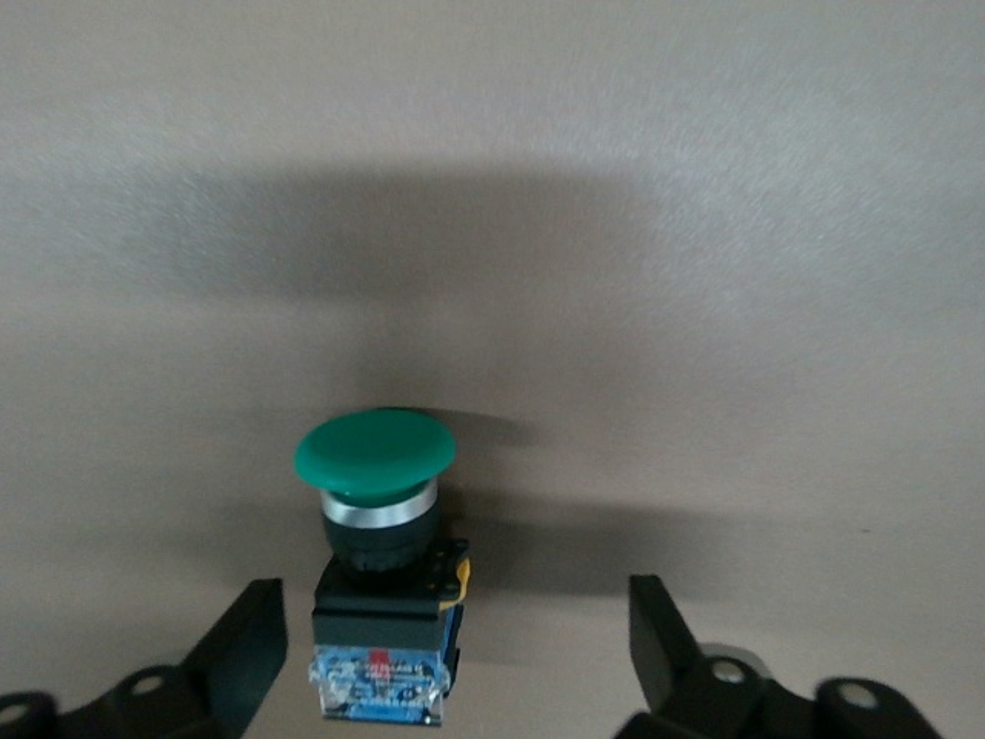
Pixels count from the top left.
To face the green-capped button head-on, the arm should shift in its camera frame up.
For the fingers to line up with the green-capped button, the hand should shift 2 cm left.
